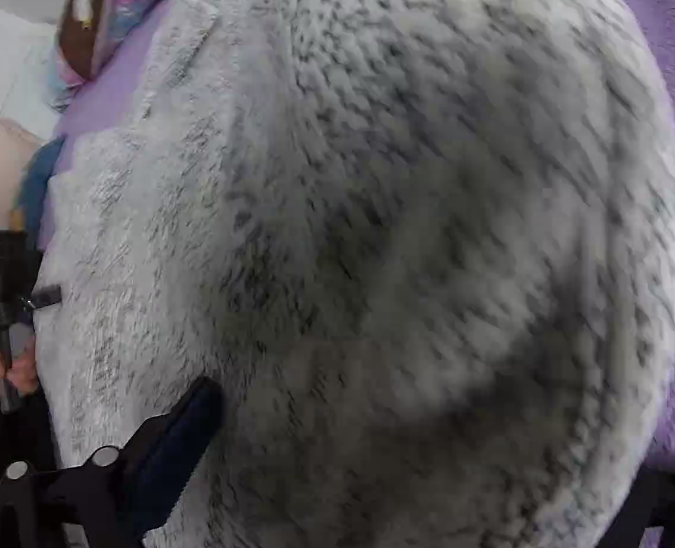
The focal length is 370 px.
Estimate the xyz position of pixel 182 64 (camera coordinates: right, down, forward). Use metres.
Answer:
(-0.104, -0.136, 0.197)

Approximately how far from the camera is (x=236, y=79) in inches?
5.91

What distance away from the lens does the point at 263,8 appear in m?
0.143

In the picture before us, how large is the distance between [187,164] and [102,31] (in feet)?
2.225

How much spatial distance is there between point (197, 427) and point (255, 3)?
0.644 ft

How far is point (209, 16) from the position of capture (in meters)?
0.178

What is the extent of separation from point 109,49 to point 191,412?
2.831 ft

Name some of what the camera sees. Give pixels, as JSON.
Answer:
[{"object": "sweater", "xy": [431, 252]}]

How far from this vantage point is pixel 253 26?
0.480 feet

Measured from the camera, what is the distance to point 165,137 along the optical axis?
0.196 meters

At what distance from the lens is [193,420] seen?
0.375 feet

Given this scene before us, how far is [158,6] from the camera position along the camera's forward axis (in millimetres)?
486

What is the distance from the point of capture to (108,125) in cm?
44.4

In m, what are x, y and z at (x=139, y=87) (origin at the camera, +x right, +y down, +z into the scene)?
(-0.168, -0.155, 0.246)
